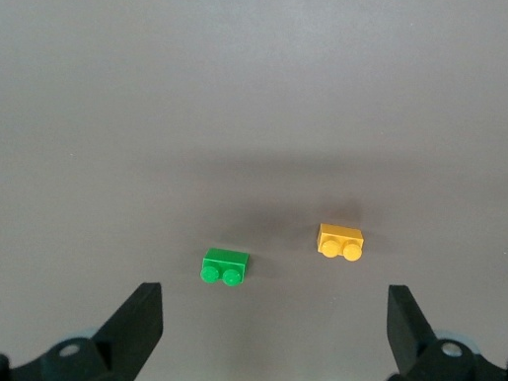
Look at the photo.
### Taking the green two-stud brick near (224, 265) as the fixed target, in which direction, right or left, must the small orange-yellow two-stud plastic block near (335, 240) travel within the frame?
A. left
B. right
A

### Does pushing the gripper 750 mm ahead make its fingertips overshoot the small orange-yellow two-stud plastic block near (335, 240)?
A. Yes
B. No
A

